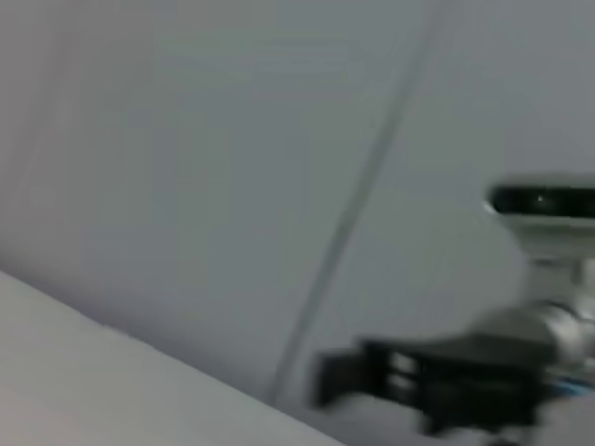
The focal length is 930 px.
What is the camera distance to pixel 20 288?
987 mm

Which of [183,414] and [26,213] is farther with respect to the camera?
[26,213]

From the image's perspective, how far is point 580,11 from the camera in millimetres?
874

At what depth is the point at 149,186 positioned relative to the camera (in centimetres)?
98.9

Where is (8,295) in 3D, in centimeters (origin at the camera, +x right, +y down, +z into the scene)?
(-29.3, 7.3, 94.2)

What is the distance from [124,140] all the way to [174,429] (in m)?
0.363

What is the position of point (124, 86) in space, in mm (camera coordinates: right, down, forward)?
(-186, -147, 998)

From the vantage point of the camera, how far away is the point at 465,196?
2.949 feet

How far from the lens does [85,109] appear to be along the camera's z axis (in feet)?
3.318

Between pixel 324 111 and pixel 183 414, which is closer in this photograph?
pixel 183 414

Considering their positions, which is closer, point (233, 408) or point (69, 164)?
point (233, 408)

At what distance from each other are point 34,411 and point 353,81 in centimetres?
44.9

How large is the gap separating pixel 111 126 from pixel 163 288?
18.5 centimetres

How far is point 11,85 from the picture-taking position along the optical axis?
1.036 meters

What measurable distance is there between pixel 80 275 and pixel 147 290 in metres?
0.082

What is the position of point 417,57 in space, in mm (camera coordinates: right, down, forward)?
(117, -162, 914)

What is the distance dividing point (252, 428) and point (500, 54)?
41.9 centimetres

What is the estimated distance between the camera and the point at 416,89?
914mm

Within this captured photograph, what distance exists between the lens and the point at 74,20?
1015 mm

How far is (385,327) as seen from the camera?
0.916 m

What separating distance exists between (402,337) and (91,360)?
296 mm
